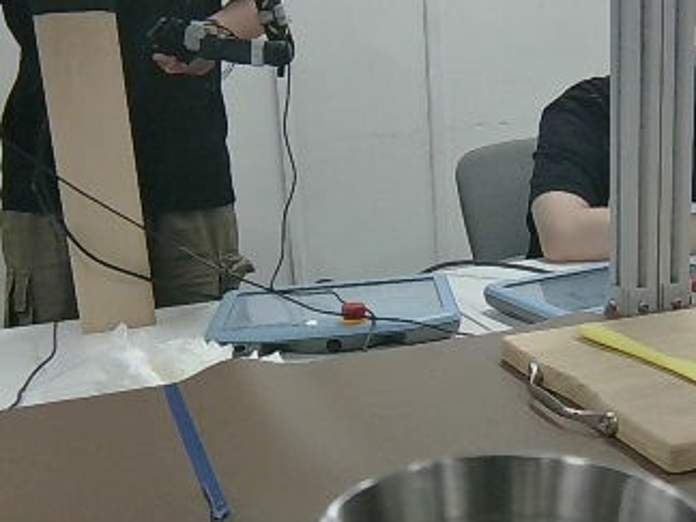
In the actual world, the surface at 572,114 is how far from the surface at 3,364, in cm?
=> Approx. 98 centimetres
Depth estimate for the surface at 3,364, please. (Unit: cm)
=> Approx. 120 centimetres
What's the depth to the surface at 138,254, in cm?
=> Approx. 132 centimetres
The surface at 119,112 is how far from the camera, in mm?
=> Approx. 1285 millimetres
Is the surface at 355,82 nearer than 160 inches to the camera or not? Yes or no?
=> Yes
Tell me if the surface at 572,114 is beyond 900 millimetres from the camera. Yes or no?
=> Yes
